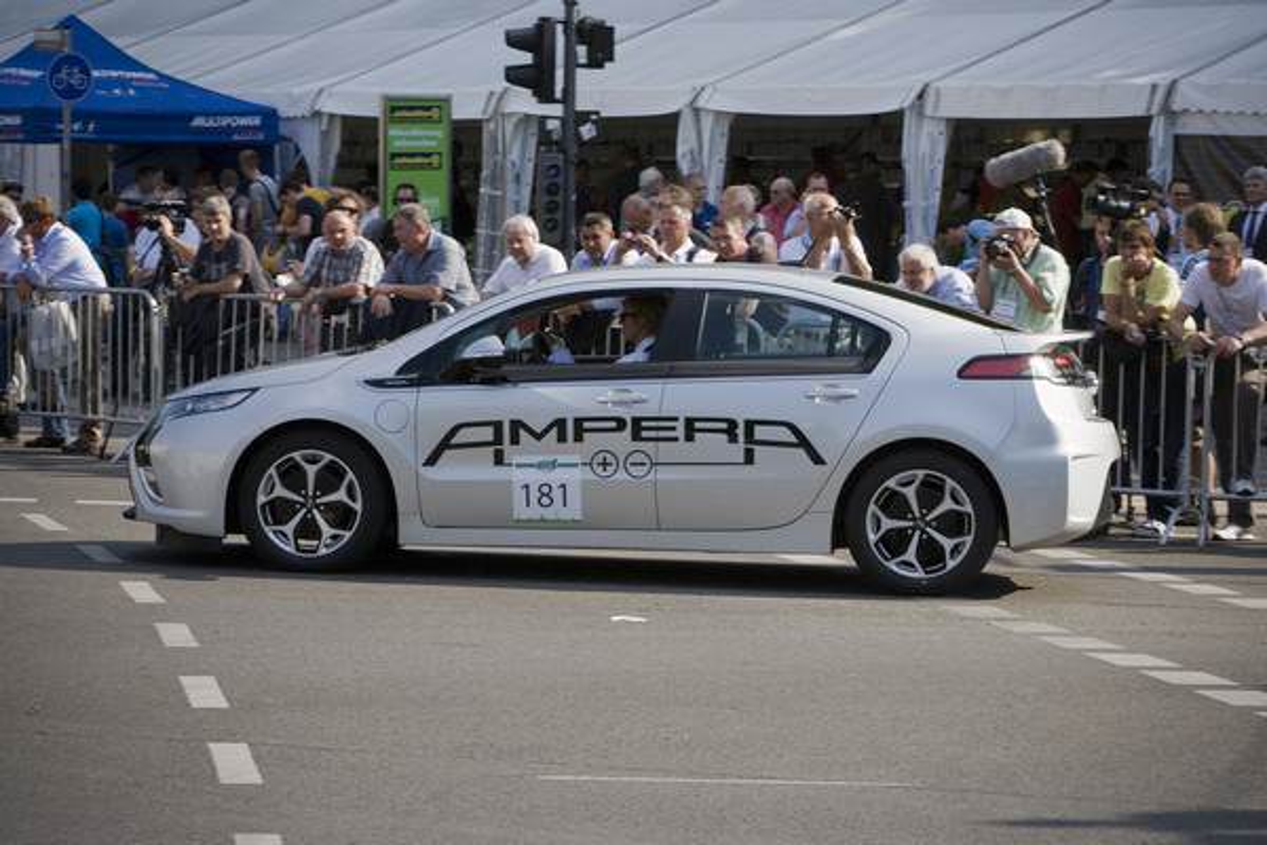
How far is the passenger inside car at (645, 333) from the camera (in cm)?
1296.1
